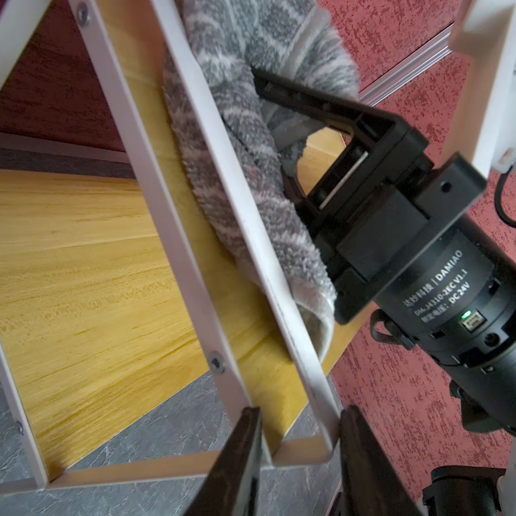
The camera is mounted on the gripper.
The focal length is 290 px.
1. teleop check: sideways distance from claw to the striped grey cloth @ (244, 147)? Reply in plain English.
In the left-right direction, the striped grey cloth @ (244, 147) is displaced from the claw by 20 millimeters to the left.
2. Please tell me the depth of the striped grey cloth @ (244, 147) as seen from the camera. Reply in plain English.
The striped grey cloth @ (244, 147) lies at roughly 104 millimeters from the camera.
